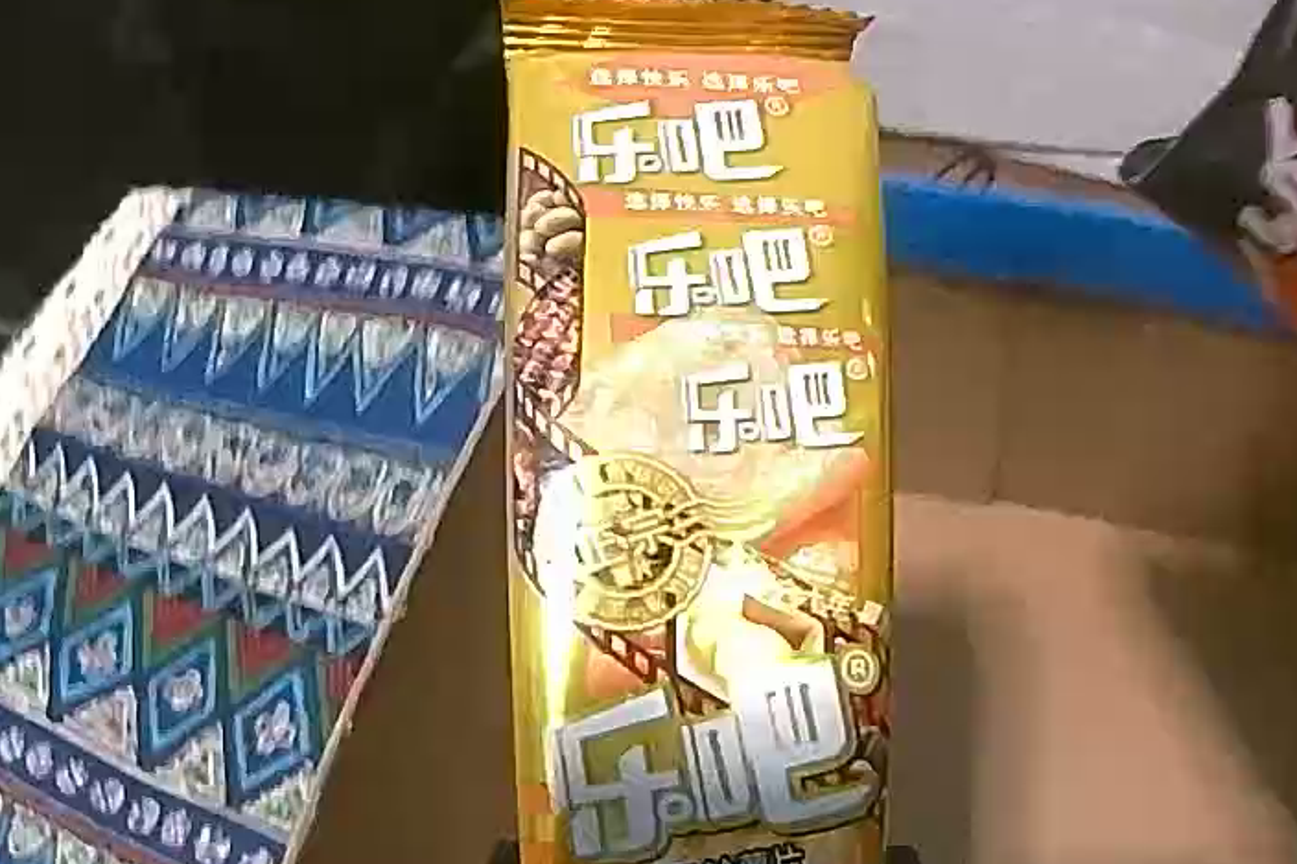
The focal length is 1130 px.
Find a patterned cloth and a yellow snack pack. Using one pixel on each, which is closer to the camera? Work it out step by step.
Patterned cloth: pixel (94, 686), depth ≈ 32.4 cm
Yellow snack pack: pixel (702, 630), depth ≈ 10.1 cm
Compare the depths: 10.1 < 32.4
Closer to the camera: yellow snack pack
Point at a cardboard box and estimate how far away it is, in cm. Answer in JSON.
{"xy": [1165, 741], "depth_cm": 28.0}
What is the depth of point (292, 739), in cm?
31.6
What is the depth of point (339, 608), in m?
0.337
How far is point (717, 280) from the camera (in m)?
0.106
